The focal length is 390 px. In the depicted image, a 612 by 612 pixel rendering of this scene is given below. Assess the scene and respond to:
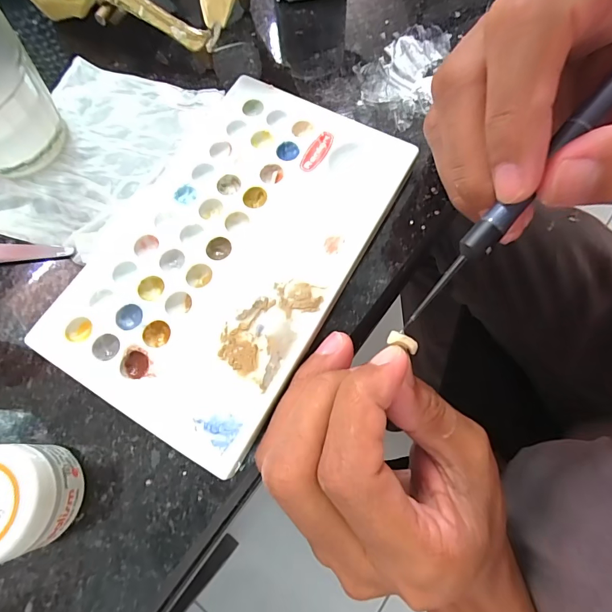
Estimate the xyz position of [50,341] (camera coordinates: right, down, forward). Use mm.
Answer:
(-96, 13, 144)

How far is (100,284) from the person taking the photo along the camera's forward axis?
0.504 feet

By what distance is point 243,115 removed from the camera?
0.585ft

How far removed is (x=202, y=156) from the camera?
17.3 cm

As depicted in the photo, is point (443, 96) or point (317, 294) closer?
point (443, 96)

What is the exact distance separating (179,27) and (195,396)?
0.578ft

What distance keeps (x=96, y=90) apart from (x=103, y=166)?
4.9 cm

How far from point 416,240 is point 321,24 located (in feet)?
0.46

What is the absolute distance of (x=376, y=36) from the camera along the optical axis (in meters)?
0.21

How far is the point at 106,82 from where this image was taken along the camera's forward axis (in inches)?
7.88

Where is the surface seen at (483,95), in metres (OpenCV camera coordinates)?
(0.051, -0.061, 0.111)

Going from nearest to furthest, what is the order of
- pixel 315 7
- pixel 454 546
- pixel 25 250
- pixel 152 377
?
pixel 454 546 < pixel 152 377 < pixel 25 250 < pixel 315 7

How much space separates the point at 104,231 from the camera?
0.548 ft

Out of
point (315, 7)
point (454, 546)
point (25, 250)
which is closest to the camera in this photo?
point (454, 546)

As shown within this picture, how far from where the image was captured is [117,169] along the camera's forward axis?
183 mm

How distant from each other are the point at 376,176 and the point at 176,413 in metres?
0.12

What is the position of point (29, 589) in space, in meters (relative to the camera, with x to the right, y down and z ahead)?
(-0.092, 0.094, 0.128)

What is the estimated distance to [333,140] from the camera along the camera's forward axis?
0.17 m

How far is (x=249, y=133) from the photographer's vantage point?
0.18 meters

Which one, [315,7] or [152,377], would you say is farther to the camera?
[315,7]

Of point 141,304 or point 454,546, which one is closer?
point 454,546

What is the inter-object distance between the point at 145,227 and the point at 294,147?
74 millimetres

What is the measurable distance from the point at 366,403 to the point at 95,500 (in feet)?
0.34
